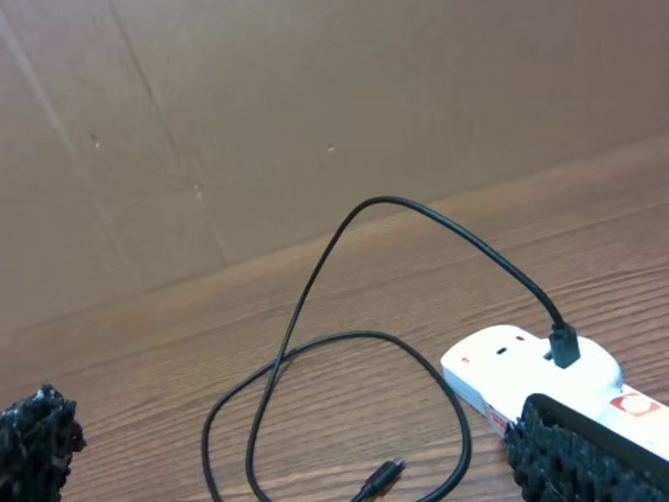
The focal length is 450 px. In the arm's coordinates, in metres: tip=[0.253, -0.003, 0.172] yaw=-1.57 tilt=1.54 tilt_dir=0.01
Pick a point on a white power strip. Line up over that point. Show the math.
White power strip: at (498, 367)
Going straight down, the gripper lands: below the picture
Gap right in the picture ≈ 0.077 m
Gap up in the picture ≈ 0.154 m
Picture right, in the arm's axes = (cos(yaw), sin(yaw)) = (cos(-1.57), sin(-1.57)) = (0.001, -1.000)
Picture up, in the arm's axes = (-sin(yaw), cos(yaw)) = (1.000, 0.001)
Move = gap right * picture right + gap up * picture up = 0.077 * (0.001, -1.000) + 0.154 * (1.000, 0.001) = (0.154, -0.077) m
Goal = tip + move = (0.253, -0.003) + (0.154, -0.077) = (0.407, -0.080) m
Length of the move = sqrt(0.154^2 + (-0.077)^2) = 0.172 m
Lined up already (within 0.02 m)? 0.172 >= 0.02, so no
